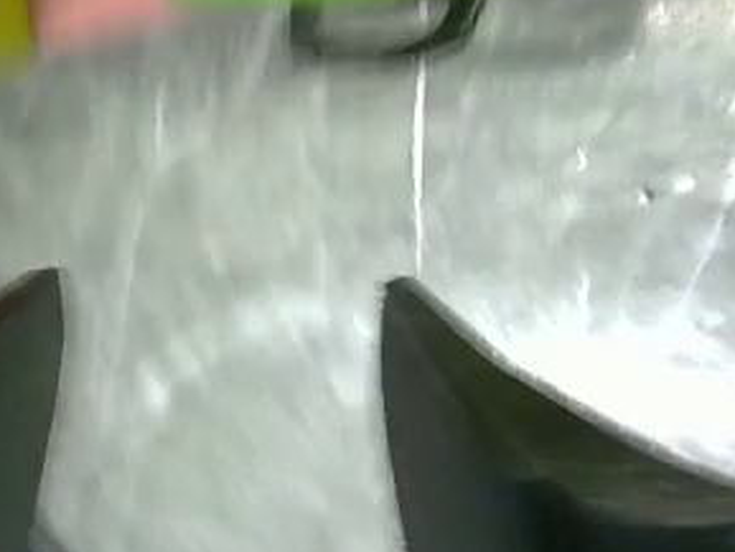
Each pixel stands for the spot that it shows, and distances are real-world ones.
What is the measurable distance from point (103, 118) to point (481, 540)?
0.333 metres

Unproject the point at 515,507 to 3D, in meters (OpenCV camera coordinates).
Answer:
(0.010, 0.015, 0.070)

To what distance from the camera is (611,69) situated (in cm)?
27.3

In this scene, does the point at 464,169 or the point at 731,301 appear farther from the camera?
the point at 464,169

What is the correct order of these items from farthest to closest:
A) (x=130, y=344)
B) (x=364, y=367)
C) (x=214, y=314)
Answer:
(x=130, y=344) > (x=214, y=314) > (x=364, y=367)

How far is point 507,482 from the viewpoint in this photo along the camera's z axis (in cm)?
7.7

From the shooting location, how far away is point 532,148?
290 mm

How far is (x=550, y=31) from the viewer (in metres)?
0.280

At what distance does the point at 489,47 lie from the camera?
290 millimetres

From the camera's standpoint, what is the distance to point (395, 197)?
1.039 ft

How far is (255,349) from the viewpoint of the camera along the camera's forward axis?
0.361 m

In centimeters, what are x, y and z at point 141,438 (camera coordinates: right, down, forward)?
(-9.1, 6.5, 40.3)

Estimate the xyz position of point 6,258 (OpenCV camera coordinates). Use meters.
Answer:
(-0.160, -0.007, 0.429)

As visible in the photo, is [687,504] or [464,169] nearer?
[687,504]

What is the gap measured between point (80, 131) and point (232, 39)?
88mm

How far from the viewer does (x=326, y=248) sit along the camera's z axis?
0.335 m

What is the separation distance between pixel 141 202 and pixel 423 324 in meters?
0.275

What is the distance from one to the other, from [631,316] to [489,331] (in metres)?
0.043

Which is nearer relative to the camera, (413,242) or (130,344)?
(413,242)

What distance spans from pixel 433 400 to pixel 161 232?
0.953ft

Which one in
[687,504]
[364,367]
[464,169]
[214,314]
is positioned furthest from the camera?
[214,314]

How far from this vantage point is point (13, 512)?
0.114 metres

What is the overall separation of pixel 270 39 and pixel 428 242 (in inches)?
3.43
